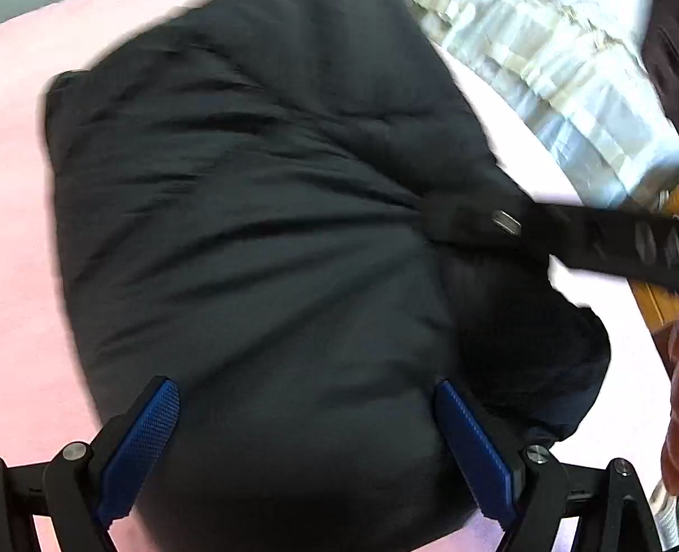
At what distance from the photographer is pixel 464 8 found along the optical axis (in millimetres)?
1145

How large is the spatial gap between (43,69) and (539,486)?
23.30 inches

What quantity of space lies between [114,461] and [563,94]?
57.06 inches

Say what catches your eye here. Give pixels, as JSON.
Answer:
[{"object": "black jacket", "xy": [260, 221]}]

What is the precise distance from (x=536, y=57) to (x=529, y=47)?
61 mm

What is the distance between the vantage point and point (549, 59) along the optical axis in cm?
94.0

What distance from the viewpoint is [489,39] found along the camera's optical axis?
111.9 centimetres

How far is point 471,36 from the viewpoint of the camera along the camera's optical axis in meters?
1.18

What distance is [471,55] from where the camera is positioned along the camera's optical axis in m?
1.22

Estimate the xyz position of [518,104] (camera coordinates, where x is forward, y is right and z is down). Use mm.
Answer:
(1136, 731, -682)

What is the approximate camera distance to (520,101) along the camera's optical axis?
1.12 meters

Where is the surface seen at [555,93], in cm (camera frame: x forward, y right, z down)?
(98.4, 82.5, -68.0)

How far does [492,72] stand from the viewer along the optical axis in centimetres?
117.3

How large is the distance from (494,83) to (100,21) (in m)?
1.38

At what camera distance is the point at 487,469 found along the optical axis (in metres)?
0.07
